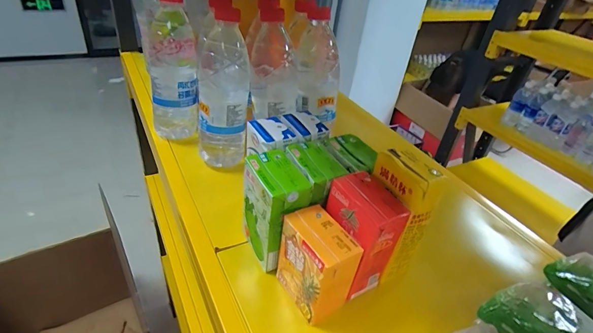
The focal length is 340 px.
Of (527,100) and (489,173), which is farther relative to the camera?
(489,173)

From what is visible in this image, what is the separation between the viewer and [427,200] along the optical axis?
30.0 centimetres

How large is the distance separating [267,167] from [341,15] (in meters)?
2.634

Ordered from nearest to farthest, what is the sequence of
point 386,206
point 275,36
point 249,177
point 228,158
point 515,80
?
point 386,206 < point 249,177 < point 275,36 < point 228,158 < point 515,80

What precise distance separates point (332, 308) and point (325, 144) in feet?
0.557

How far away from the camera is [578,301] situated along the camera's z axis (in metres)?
0.308

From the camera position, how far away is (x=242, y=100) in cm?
46.5

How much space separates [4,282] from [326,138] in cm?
139.7

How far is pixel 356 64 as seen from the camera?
2.632 m

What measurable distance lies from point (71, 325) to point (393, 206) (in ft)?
5.084

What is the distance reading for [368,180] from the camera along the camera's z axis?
1.059 feet

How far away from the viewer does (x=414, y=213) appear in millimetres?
304

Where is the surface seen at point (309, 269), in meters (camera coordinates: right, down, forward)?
(0.011, 0.088, 0.294)

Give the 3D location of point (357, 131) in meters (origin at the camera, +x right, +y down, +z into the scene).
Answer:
(0.116, -0.067, 0.656)

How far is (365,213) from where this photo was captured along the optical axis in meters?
0.293

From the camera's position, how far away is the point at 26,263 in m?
1.168

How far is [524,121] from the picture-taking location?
1.611m

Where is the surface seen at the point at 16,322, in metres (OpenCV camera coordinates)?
(-1.086, 0.606, 1.337)

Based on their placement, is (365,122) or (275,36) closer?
(275,36)

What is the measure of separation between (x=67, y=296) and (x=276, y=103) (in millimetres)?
1393

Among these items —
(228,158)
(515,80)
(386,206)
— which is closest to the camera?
(386,206)

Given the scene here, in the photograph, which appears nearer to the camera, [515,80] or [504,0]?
[504,0]

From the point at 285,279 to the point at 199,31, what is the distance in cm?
37.1
